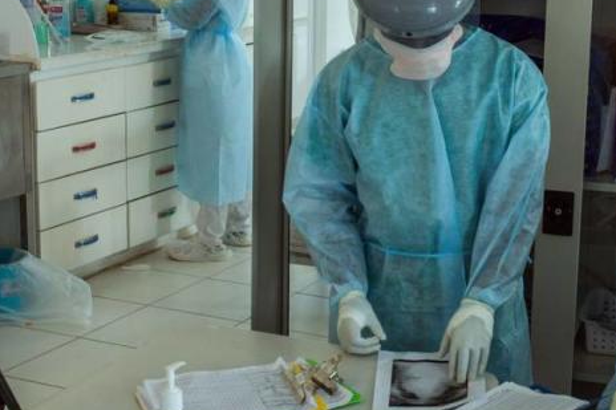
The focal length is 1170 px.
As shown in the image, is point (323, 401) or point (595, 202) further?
point (595, 202)

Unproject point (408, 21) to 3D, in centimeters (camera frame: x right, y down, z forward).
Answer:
(18, -34, 212)

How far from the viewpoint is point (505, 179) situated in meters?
2.22

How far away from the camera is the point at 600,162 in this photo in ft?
9.38

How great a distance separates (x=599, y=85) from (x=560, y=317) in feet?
1.91

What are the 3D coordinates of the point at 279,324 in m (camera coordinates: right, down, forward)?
(-0.07, 0.28, 2.80)

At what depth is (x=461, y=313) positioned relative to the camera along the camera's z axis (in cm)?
210

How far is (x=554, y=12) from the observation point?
2.72 m

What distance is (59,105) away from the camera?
438 cm

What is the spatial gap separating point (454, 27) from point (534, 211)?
0.39 m

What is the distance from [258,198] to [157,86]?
2337 mm

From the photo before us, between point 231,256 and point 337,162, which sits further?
point 231,256

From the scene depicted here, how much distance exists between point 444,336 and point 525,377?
0.29m

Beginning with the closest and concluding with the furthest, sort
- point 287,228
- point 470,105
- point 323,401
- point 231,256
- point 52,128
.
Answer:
point 323,401
point 470,105
point 287,228
point 52,128
point 231,256

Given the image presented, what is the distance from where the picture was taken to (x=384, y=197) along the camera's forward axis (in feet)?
7.59

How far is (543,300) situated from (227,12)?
7.69 feet

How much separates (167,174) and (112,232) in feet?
1.38

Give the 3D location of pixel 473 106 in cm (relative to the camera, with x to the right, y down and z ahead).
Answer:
(33, -19, 228)

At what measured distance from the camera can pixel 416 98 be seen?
2290 millimetres

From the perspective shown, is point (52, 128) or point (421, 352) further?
point (52, 128)

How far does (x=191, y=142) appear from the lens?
491cm

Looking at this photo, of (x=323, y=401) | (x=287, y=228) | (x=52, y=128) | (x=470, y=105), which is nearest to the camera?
(x=323, y=401)

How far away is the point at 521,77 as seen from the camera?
7.44 ft
